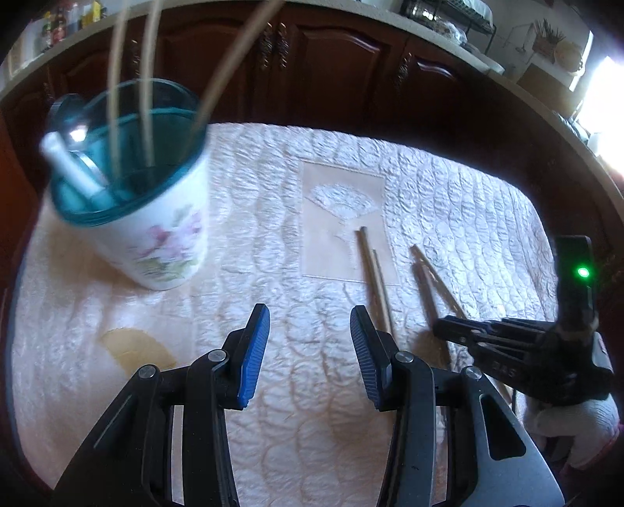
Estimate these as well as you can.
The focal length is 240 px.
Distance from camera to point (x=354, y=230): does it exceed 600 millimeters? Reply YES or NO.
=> NO
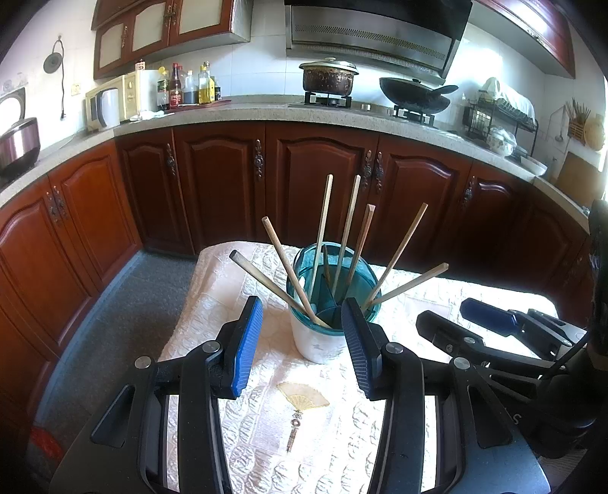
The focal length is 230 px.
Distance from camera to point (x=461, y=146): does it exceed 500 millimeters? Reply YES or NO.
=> YES
